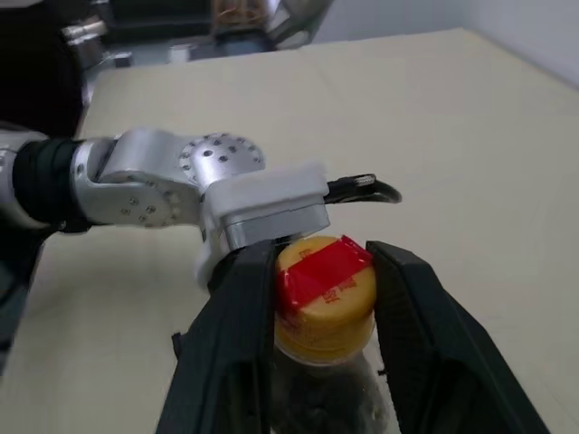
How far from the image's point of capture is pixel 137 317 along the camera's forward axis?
0.296 m

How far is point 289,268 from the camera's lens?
0.093 meters

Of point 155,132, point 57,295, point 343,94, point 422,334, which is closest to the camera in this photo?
point 422,334

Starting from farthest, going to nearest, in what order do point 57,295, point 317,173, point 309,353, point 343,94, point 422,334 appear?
1. point 343,94
2. point 57,295
3. point 317,173
4. point 309,353
5. point 422,334

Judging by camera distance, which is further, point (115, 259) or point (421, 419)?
point (115, 259)

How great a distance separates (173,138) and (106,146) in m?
0.047

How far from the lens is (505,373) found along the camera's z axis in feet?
0.198

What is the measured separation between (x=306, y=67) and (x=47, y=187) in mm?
497

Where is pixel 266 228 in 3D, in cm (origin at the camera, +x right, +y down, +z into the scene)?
(-0.8, 0.4, 15.1)

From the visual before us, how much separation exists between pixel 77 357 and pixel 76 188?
0.454 feet

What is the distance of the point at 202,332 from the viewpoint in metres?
0.064

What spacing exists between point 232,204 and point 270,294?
77 mm

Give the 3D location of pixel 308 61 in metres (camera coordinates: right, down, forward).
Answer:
(0.044, -0.280, 0.636)

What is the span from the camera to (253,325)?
6.5cm

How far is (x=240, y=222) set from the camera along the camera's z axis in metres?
0.150

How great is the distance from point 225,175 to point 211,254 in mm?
60

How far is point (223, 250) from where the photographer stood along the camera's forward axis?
0.525ft

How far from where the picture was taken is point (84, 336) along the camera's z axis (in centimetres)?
28.6

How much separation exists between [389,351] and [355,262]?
2.5cm

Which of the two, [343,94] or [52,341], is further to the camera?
[343,94]

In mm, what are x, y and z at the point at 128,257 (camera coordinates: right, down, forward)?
(-148, 37, 338)

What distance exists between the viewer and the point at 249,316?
0.218 ft

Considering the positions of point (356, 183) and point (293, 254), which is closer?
point (293, 254)
